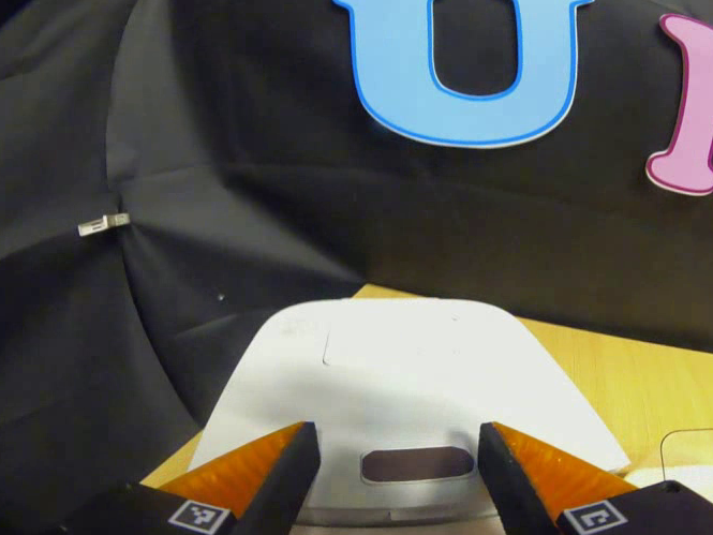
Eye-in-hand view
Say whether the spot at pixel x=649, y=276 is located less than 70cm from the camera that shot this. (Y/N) Y.
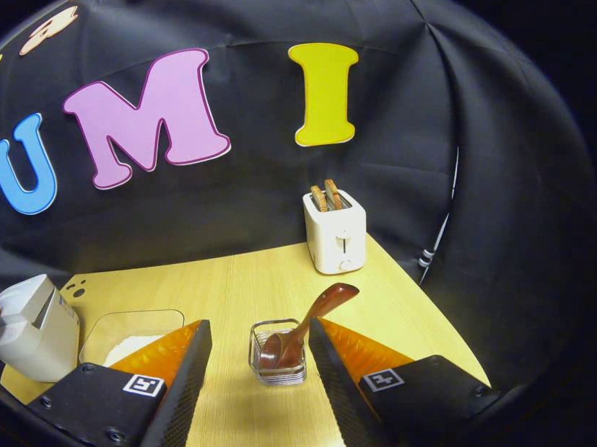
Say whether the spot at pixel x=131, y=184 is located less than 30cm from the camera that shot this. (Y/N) N.
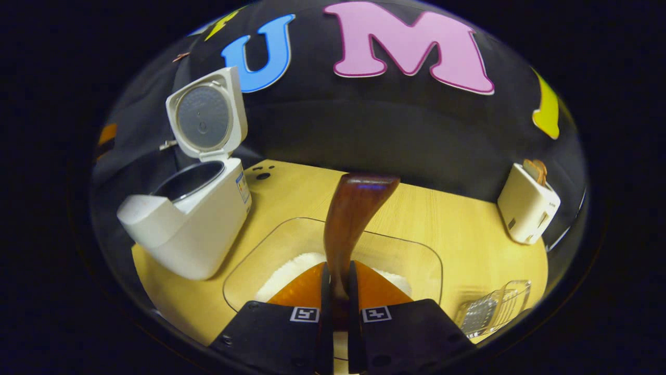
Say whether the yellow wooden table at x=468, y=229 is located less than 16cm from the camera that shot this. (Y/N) N.
